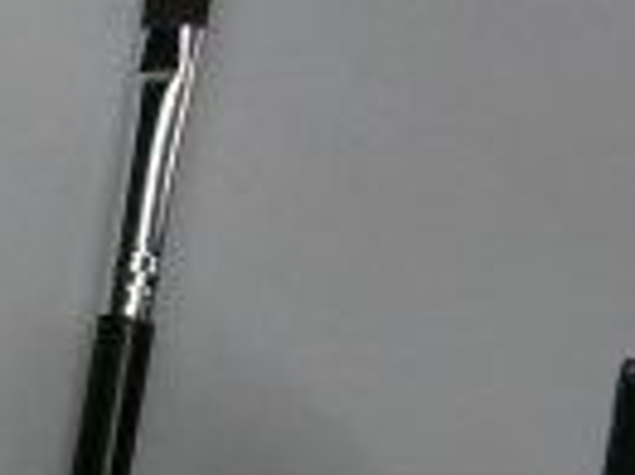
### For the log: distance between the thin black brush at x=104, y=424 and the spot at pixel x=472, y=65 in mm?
Approx. 75 millimeters

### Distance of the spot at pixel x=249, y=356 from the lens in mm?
Approx. 143 millimeters

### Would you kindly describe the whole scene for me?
A brush with a dark handle and a shiny metal section lies at a slight tilt on the left side of a plain surface. Part of another dark object shows at the lower right edge, and the rest of the surface is empty.

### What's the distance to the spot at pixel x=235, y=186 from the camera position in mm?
Approx. 147 millimeters

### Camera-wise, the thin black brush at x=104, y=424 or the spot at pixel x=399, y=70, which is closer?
The thin black brush at x=104, y=424

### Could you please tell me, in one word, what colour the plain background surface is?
Grey

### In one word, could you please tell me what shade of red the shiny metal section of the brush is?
Silver

